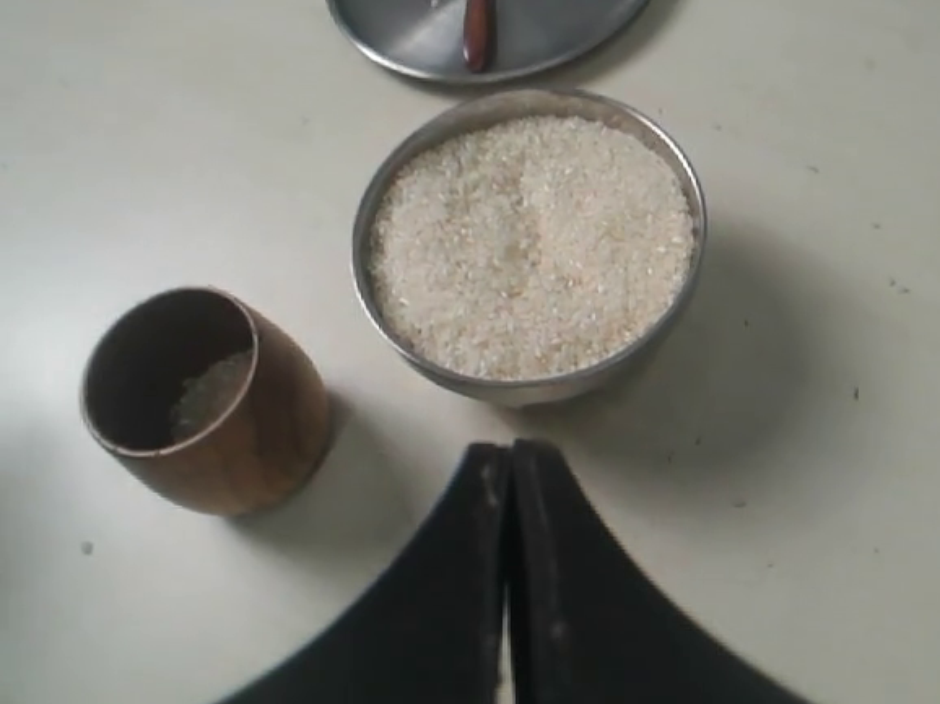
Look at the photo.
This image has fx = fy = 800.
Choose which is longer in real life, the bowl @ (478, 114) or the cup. The bowl
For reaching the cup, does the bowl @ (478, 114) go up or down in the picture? Down
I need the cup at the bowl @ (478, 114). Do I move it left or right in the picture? Right
